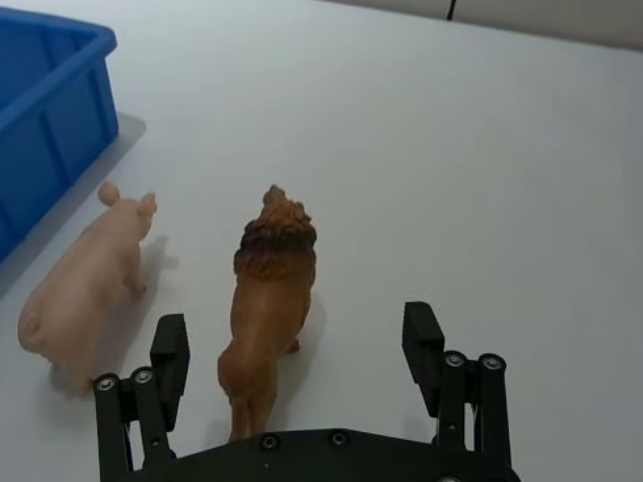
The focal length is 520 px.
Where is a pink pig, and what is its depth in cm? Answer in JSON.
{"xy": [86, 289], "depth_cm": 20.9}
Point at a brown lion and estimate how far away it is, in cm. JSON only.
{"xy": [271, 284], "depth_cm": 19.7}
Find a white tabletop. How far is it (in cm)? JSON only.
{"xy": [546, 138], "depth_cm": 35.0}
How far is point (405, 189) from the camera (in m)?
0.317
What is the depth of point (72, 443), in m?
0.206
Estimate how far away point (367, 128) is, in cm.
36.2
